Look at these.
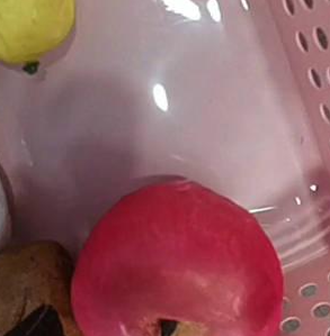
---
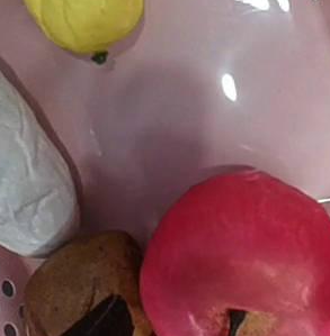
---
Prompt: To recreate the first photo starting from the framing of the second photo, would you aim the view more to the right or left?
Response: right

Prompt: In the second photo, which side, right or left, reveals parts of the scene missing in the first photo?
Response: left

